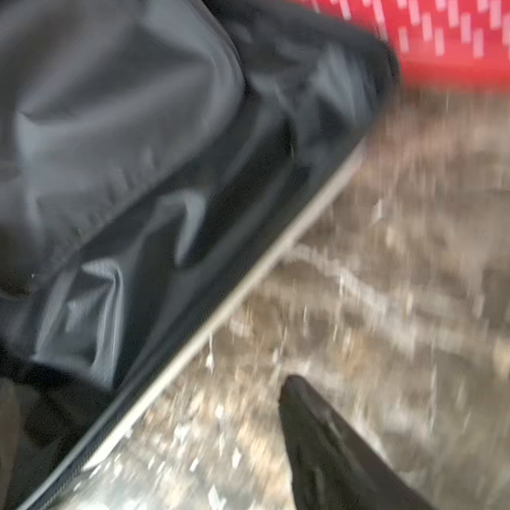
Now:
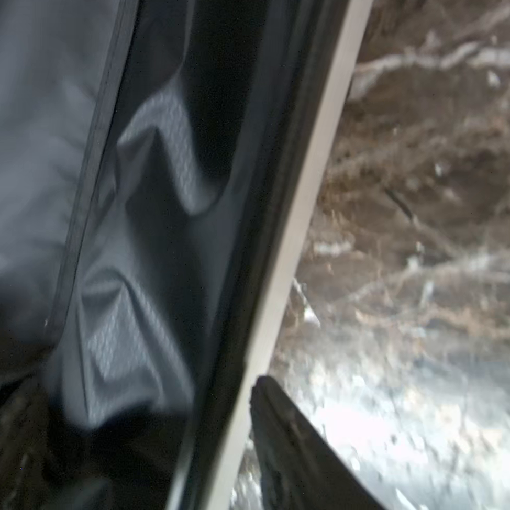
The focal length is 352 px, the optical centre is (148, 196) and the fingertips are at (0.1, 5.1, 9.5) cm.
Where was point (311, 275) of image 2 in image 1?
[221, 339]
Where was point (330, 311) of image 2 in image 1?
[221, 364]
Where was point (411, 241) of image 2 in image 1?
[278, 345]
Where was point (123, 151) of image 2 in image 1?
[160, 206]
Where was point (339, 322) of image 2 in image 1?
[224, 373]
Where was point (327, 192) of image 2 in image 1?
[250, 299]
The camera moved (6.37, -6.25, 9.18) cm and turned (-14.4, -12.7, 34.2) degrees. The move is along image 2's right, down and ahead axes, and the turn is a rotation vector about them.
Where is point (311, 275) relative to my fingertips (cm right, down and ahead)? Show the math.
In image 1: (221, 339)
Lens distortion: small
Without the rotation = (221, 339) rotated by (14.4, 12.7, -34.2) degrees = (345, 166)
Parallax in y = 166 - 275 = -109 px
Pixels from centre = 166 - 196 = -30 px
Depth = (focal length * move down - pixels from centre * move ahead) / parallax = (352 * (-6.25) - (-30) * 9.18) / (-109) = (-2200 - (-275.4)) / (-109) = -1924.6 / (-109) = 17.7 cm
Right of the camera ≈ 8.2 cm
Down from the camera ≈ 3.7 cm
Offset = (right, down, depth) - fingertips = (8.2, 3.7, 17.7) - (0.1, 5.1, 9.5) = (8.1, -1.4, 8.2) cm
Between the fingers? no
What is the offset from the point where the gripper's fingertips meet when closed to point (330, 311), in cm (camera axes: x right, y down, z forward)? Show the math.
In image 1: (221, 364)
Lens distortion: small
Without the rotation = (221, 364) rotated by (14.4, 12.7, -34.2) degrees = (357, 187)
Parallax in y = 187 - 311 = -124 px
Pixels from centre = 187 - 196 = -9 px
Depth = (focal length * move down - pixels from centre * move ahead) / parallax = (352 * (-6.25) - (-9) * 9.18) / (-124) = (-2200 - (-82.62)) / (-124) = -2117.38 / (-124) = 17.1 cm
Right of the camera ≈ 8.8 cm
Down from the camera ≈ 5.2 cm
Offset = (right, down, depth) - fingertips = (8.8, 5.2, 17.1) - (0.1, 5.1, 9.5) = (8.7, 0.1, 7.6) cm
Between the fingers? no
